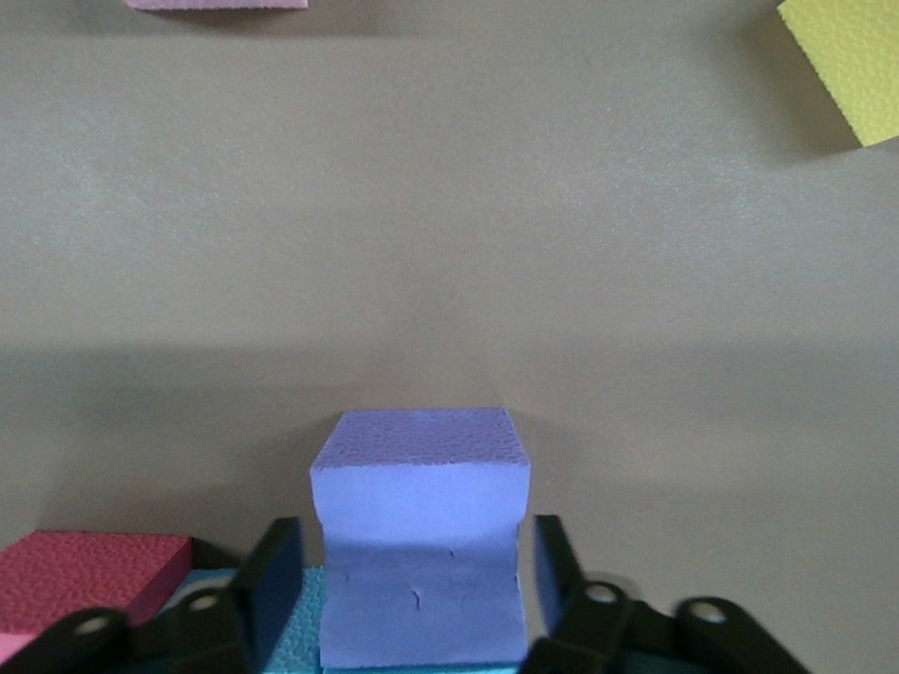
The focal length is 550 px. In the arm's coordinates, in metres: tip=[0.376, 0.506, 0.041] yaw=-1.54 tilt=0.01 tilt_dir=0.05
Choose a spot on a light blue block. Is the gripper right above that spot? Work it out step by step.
Light blue block: at (302, 632)
Spot straight below the gripper: (417, 537)
Error right in the image ≈ -0.039 m
Error up in the image ≈ -0.039 m
Image right, in the arm's axes = (cos(yaw), sin(yaw)) = (cos(-1.54), sin(-1.54)) = (0.031, -1.000)
Image up, in the arm's axes = (-sin(yaw), cos(yaw)) = (1.000, 0.031)
Move = error right × image right + error up × image up = -0.039 × (0.031, -1.000) + (-0.039) × (1.000, 0.031) = (-0.040, 0.038) m
New position = tip + move = (0.376, 0.506) + (-0.040, 0.038) = (0.336, 0.544) m
Length of the move = √((-0.040)² + 0.038²) = 0.055 m
Lined up (within 0.02 m)? 0.055 ≥ 0.02, so no
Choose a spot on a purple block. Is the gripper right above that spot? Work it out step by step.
Purple block: at (419, 520)
Spot straight below the gripper: (417, 537)
Error right in the image ≈ 0.001 m
Error up in the image ≈ 0.015 m
Image right, in the arm's axes = (cos(yaw), sin(yaw)) = (cos(-1.54), sin(-1.54)) = (0.031, -1.000)
Image up, in the arm's axes = (-sin(yaw), cos(yaw)) = (1.000, 0.031)
Move = error right × image right + error up × image up = 0.001 × (0.031, -1.000) + 0.015 × (1.000, 0.031) = (0.015, -0.001) m
New position = tip + move = (0.376, 0.506) + (0.015, -0.001) = (0.391, 0.505) m
Length of the move = √(0.015² + (-0.001)²) = 0.015 m
Lined up (within 0.02 m)? 0.015 < 0.02, so yes
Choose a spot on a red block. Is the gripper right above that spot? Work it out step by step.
Red block: at (84, 576)
Spot straight below the gripper: (417, 537)
Error right in the image ≈ -0.113 m
Error up in the image ≈ -0.020 m
Image right, in the arm's axes = (cos(yaw), sin(yaw)) = (cos(-1.54), sin(-1.54)) = (0.031, -1.000)
Image up, in the arm's axes = (-sin(yaw), cos(yaw)) = (1.000, 0.031)
Move = error right × image right + error up × image up = -0.113 × (0.031, -1.000) + (-0.020) × (1.000, 0.031) = (-0.024, 0.112) m
New position = tip + move = (0.376, 0.506) + (-0.024, 0.112) = (0.352, 0.618) m
Length of the move = √((-0.024)² + 0.112²) = 0.115 m
Lined up (within 0.02 m)? 0.115 ≥ 0.02, so no
